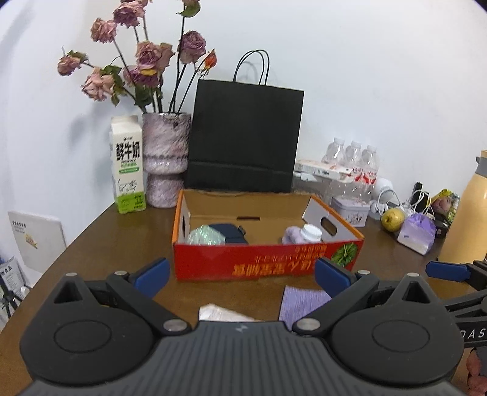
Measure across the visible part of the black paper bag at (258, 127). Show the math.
Actual span ≈ 24.8 cm
Edge pixels: (192, 119), (298, 133)
Span in the image = √((298 − 192)² + (133 − 119)²) = 107 px
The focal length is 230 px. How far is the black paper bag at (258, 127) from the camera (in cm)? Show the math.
Depth = focal length × actual span / span in the image = 230 × 24.8 / 107 = 53.3 cm
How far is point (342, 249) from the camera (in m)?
0.359
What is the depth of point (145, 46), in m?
0.331
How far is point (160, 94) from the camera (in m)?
0.438
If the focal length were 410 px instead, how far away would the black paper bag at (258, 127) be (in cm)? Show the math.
Depth = focal length × actual span / span in the image = 410 × 24.8 / 107 = 95.0 cm
